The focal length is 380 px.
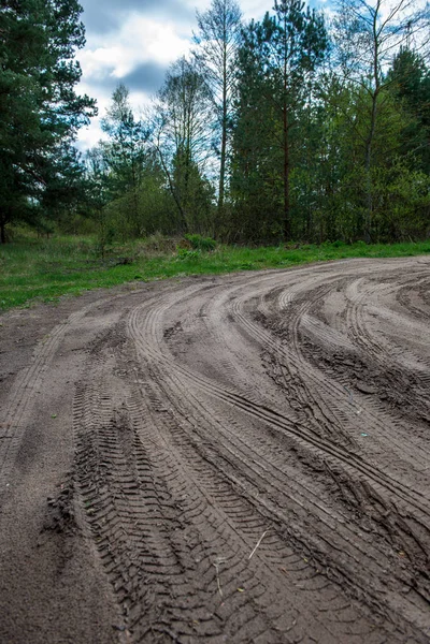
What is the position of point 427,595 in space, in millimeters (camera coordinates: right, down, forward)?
(828, 1067, 1488)

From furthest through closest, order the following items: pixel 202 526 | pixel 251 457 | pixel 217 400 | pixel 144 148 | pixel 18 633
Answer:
pixel 144 148
pixel 217 400
pixel 251 457
pixel 202 526
pixel 18 633

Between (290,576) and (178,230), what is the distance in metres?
20.5

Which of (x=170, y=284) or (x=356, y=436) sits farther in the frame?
(x=170, y=284)

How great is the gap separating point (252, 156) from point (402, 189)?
704cm

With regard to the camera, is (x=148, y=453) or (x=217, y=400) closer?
(x=148, y=453)

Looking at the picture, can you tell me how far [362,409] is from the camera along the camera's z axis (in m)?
2.86

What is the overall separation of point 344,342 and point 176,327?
2232 millimetres

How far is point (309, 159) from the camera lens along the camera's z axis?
17.8m

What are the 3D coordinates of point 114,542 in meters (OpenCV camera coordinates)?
(-0.47, 1.03, 1.77)

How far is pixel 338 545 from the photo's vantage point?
1.71m

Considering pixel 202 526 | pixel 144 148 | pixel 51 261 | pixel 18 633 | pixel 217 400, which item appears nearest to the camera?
pixel 18 633

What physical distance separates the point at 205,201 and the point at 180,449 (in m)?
18.9

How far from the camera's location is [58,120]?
58.5 ft

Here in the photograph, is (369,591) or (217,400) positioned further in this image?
(217,400)

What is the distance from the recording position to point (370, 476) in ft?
7.04

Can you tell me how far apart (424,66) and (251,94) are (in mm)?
6787

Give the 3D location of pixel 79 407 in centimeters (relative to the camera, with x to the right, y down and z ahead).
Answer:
(-110, 69, 308)

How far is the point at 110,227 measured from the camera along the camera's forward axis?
18703 millimetres

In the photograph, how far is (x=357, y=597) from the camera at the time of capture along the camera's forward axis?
1.48 metres

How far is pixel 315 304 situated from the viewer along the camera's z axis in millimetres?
6246

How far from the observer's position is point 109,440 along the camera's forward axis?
2596 millimetres

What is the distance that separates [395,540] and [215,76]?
2178 cm
